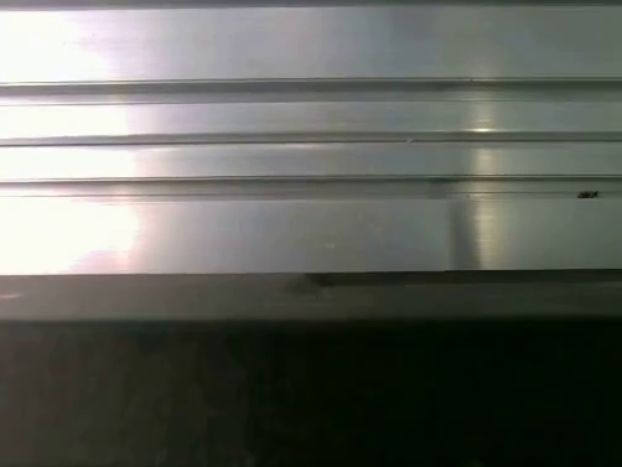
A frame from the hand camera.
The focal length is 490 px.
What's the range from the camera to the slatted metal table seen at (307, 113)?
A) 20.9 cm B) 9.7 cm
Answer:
A)
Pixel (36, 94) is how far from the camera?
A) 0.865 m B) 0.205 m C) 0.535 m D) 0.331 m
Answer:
B)
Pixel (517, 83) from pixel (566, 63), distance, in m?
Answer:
0.021 m.
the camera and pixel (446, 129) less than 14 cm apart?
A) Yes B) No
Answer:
B)
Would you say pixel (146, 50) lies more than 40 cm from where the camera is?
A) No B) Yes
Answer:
A)
